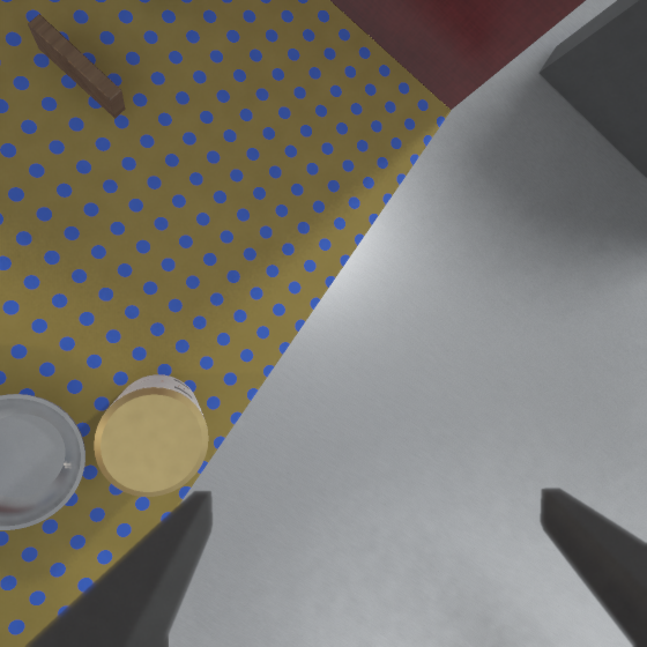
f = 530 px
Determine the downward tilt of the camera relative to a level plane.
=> about 74 degrees
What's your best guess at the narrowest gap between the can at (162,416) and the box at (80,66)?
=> about 8.3 inches
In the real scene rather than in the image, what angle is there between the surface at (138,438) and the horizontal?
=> about 0 degrees
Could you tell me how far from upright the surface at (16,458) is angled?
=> about 90 degrees
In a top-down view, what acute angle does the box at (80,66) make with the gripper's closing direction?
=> about 41 degrees
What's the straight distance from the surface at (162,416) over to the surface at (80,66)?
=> about 10.6 inches
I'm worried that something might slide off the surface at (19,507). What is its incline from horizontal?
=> about 41 degrees
